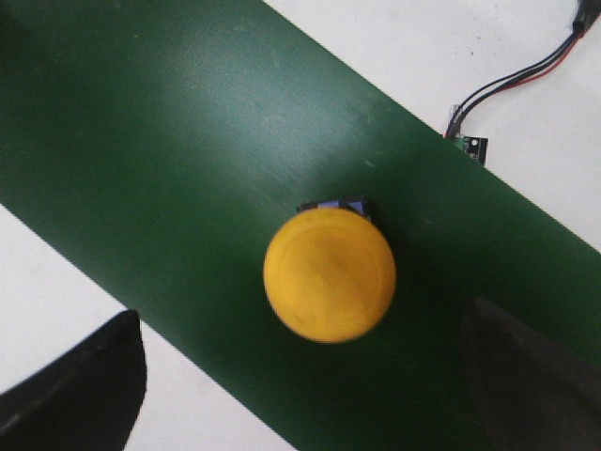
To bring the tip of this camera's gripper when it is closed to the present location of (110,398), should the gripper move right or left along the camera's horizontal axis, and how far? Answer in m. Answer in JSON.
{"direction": "left", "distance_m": 0.041}

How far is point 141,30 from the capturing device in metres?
0.209

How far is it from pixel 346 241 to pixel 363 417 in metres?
0.106

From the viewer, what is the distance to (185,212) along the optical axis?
0.695ft

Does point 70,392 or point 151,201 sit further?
point 151,201

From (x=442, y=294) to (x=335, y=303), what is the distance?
7.9cm

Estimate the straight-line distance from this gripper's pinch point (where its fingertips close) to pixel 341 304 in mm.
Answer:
22

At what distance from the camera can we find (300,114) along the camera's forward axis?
20.0 centimetres

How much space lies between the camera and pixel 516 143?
0.251 m

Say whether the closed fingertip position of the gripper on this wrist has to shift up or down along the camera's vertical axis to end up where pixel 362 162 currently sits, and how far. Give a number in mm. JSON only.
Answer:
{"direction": "up", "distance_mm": 54}

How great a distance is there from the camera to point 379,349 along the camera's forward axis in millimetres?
202

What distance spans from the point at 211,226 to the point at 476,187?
0.115 metres

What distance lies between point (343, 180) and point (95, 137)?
0.383 feet

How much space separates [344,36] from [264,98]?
3.40 inches

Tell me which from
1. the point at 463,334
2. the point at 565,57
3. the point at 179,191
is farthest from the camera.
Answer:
the point at 565,57

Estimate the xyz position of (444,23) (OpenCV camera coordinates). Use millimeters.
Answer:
(80, -104, 253)

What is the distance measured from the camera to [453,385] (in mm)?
198

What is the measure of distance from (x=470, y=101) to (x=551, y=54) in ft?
0.151

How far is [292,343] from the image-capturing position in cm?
20.8

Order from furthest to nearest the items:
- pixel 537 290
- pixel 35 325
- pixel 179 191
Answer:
1. pixel 35 325
2. pixel 179 191
3. pixel 537 290

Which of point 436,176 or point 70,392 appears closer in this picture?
point 70,392

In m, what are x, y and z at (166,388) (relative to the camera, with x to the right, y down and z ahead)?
(-0.083, 0.110, 0.295)

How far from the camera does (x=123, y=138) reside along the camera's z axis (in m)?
0.214

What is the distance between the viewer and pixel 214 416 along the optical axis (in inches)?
11.47

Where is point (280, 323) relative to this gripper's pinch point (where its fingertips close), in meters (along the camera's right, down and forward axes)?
(-0.011, 0.017, 0.092)

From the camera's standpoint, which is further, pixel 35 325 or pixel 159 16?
pixel 35 325

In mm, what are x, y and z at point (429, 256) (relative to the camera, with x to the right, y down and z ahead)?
(56, 17, 196)
